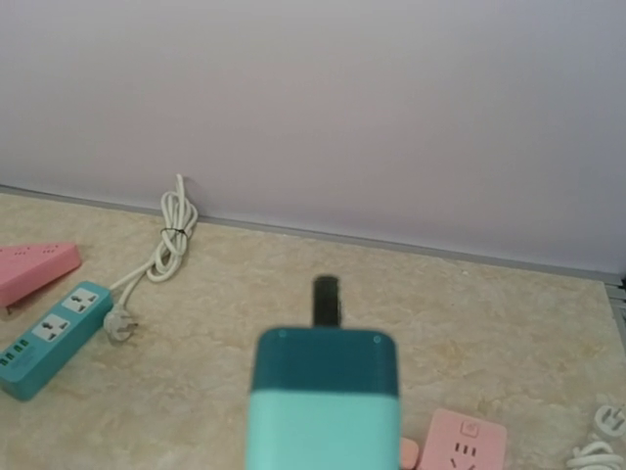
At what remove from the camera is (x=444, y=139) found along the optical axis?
0.609 metres

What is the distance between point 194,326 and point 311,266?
175 mm

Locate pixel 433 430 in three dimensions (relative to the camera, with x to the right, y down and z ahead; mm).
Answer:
(94, 146, 354)

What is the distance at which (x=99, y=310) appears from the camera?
549 mm

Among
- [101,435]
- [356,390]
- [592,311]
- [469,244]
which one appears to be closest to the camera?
[356,390]

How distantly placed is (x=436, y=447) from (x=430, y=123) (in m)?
0.397

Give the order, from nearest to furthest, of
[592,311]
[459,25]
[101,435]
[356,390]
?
[356,390], [101,435], [459,25], [592,311]

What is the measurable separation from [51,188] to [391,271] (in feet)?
1.973

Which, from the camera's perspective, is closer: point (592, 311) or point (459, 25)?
point (459, 25)

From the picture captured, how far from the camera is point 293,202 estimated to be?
716 millimetres

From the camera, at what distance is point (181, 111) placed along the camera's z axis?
0.673 m

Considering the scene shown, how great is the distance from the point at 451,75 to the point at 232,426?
455 mm

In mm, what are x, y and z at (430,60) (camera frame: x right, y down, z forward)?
(144, -205, 558)

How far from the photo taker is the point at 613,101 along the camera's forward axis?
52.8 centimetres

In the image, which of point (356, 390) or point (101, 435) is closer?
point (356, 390)

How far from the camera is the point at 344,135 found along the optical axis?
2.095 feet

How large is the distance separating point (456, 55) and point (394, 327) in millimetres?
323

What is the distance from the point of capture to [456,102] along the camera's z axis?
1.901 ft

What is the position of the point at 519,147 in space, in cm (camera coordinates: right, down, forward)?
(26.5, -11.0, 59.1)

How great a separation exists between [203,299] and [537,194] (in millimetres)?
449

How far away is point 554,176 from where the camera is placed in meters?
0.601

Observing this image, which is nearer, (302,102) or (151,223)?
(302,102)

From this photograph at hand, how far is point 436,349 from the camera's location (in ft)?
1.763
